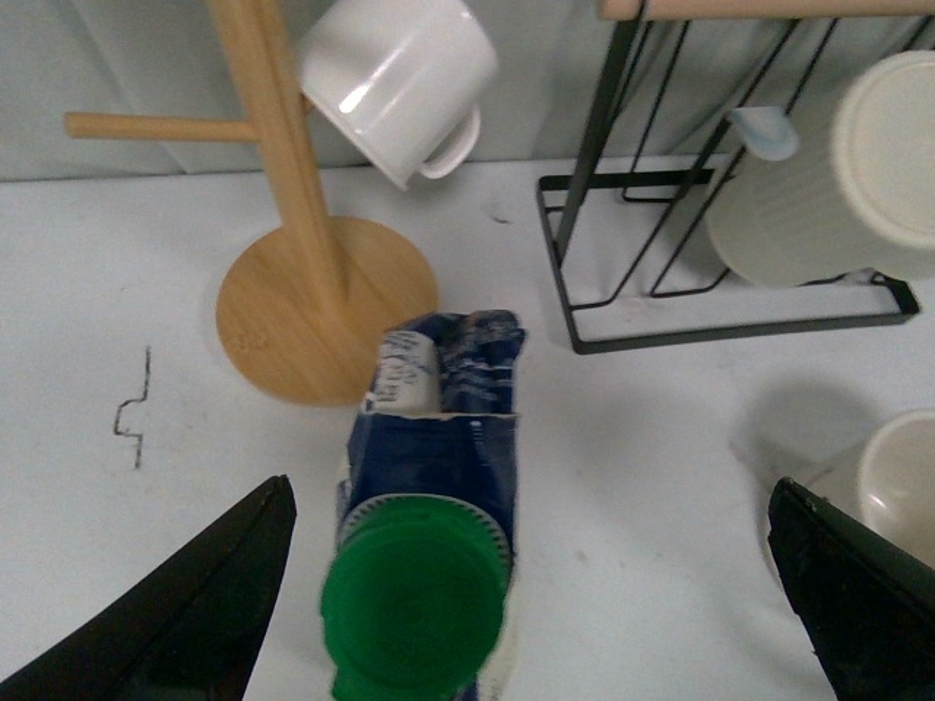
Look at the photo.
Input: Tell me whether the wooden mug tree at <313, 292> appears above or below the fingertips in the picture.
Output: Above
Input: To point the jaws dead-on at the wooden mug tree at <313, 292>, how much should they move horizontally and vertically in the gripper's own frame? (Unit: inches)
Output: Left: 3.5 in and down: 2.1 in
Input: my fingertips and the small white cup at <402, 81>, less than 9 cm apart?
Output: No
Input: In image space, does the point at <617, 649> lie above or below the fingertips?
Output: Below
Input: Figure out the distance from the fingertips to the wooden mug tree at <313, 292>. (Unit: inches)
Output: 9.1 in
